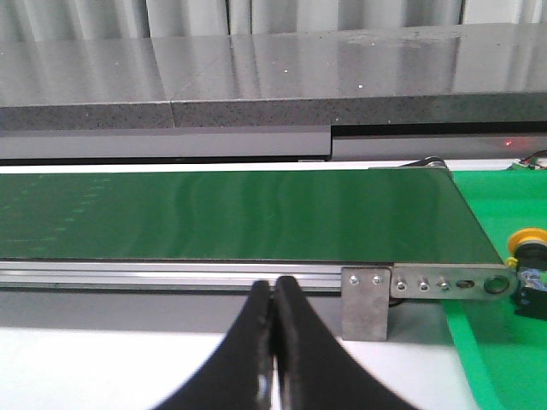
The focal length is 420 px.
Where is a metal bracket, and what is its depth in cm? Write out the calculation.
Location: (365, 285)
Edge pixels: (342, 304), (388, 304)
Apparent size = 388 − 342 = 46 px
Actual size ≈ 3.2 cm
Distance from the camera = focal length × actual size ÷ apparent size = 420 × 3.2 ÷ 46 = 29.2 cm
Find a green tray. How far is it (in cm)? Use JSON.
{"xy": [502, 345], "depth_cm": 30.0}
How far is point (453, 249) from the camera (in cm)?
29.5
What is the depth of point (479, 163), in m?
0.559
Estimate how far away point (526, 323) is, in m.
0.317
